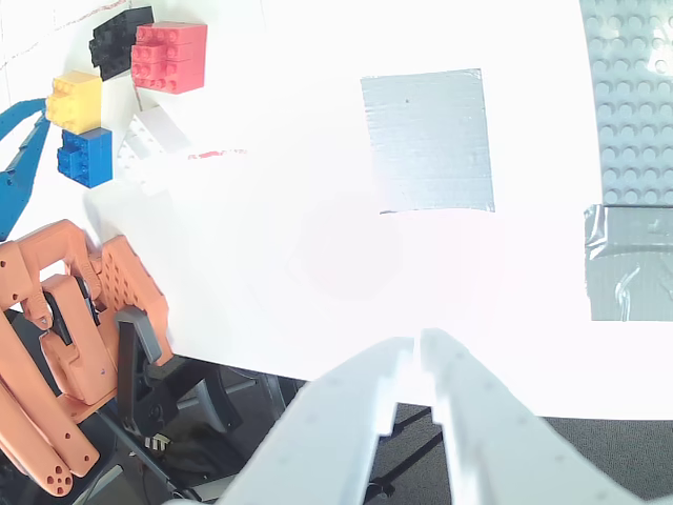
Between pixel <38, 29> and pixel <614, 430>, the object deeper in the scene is pixel <614, 430>.
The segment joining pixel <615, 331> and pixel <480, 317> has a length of 6 cm.
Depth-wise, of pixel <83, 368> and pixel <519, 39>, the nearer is pixel <519, 39>.
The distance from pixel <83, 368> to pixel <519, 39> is 32 cm.
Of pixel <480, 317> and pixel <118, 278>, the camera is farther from pixel <118, 278>.
